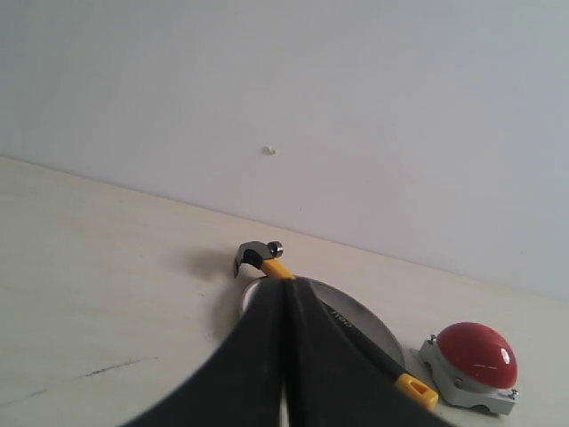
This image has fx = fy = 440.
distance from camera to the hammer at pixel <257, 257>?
About 55.8 cm

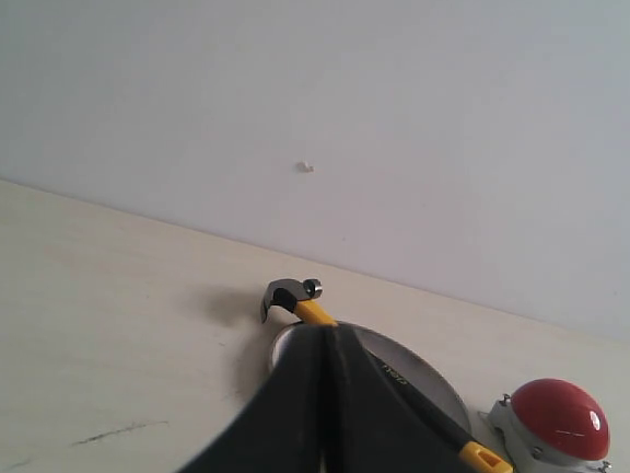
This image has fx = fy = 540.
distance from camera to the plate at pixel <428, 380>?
About 55.8 cm

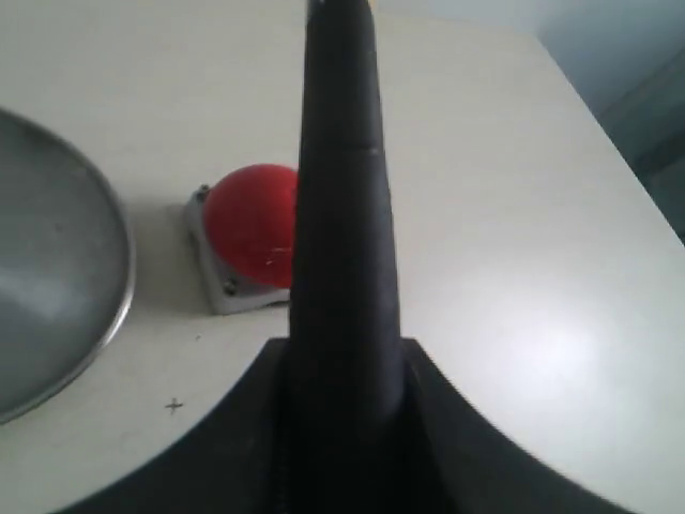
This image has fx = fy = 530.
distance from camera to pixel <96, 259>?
About 31.1 cm

